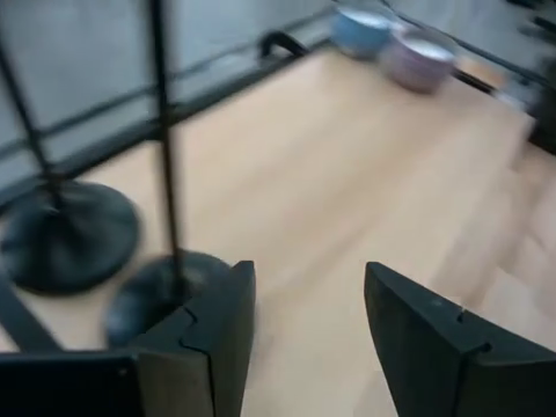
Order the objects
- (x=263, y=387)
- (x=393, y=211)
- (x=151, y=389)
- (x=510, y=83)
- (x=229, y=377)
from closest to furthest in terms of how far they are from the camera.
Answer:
1. (x=151, y=389)
2. (x=229, y=377)
3. (x=263, y=387)
4. (x=393, y=211)
5. (x=510, y=83)

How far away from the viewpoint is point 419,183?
26.6 centimetres

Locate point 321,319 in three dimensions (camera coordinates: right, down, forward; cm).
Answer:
(2.4, 6.1, 20.7)

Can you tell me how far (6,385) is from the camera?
0.04 meters

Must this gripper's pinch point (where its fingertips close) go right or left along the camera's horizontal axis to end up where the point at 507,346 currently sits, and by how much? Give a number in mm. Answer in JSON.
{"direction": "right", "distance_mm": 27}

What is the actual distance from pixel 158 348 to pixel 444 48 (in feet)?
1.19

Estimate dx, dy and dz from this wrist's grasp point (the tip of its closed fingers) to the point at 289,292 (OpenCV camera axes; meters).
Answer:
(-0.004, 0.028, 0.105)

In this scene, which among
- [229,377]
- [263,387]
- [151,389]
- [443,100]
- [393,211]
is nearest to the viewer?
[151,389]

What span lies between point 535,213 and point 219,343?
538mm

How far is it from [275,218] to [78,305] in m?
0.12

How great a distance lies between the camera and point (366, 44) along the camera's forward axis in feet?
1.15

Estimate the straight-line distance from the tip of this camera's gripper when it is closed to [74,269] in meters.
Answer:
0.13

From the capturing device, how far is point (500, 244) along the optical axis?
438 millimetres

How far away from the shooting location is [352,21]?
345 mm

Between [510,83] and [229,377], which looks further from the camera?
[510,83]

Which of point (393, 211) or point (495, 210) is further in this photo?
point (495, 210)

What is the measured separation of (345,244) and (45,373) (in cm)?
21.7

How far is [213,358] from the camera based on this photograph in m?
0.06

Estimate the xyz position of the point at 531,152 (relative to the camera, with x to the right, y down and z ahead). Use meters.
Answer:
(0.389, -0.086, 0.571)

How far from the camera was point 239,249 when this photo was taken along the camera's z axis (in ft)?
0.74

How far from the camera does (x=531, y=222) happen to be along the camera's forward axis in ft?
1.54

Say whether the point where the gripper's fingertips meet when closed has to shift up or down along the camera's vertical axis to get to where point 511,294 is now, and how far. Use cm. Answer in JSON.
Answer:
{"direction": "down", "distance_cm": 7.3}

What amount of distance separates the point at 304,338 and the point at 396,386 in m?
0.12

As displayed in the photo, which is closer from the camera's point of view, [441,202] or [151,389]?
[151,389]

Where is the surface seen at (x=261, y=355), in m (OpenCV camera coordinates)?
(-0.008, 0.074, 0.189)

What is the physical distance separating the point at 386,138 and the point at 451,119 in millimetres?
75

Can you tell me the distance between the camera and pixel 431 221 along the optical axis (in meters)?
0.24
